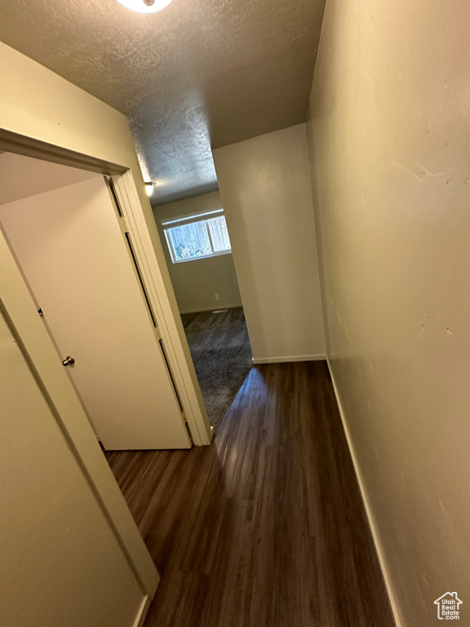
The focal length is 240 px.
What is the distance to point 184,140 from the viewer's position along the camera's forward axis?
78.5 inches

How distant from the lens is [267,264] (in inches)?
102

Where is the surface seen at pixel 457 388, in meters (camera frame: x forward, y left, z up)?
(0.43, -0.40, -0.13)

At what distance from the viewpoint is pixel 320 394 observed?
2232 mm

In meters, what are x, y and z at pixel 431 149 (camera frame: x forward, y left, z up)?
(0.42, -0.34, 0.28)

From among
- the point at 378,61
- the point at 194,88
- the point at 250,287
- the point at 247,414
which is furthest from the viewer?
the point at 250,287

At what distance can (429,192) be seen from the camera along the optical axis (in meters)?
0.44

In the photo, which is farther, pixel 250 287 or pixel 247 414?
pixel 250 287

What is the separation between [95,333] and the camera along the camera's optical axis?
174 cm

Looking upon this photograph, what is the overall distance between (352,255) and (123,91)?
142 centimetres

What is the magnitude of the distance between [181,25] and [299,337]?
2492 millimetres

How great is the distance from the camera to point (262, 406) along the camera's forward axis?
7.32 feet

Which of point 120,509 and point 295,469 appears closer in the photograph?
point 120,509

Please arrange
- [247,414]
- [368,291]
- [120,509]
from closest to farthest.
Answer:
[368,291] < [120,509] < [247,414]

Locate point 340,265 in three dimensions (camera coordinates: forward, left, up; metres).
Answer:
(1.32, -0.58, 0.26)

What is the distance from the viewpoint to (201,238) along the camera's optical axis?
16.8ft

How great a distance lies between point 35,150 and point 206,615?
6.90ft

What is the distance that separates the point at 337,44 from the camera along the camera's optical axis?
88 cm

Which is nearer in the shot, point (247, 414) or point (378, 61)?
point (378, 61)

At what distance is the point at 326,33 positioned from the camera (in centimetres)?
101

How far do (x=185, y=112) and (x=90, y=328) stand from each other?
1.59m

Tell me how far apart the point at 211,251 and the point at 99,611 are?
4.89 meters

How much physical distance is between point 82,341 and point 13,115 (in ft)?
4.39
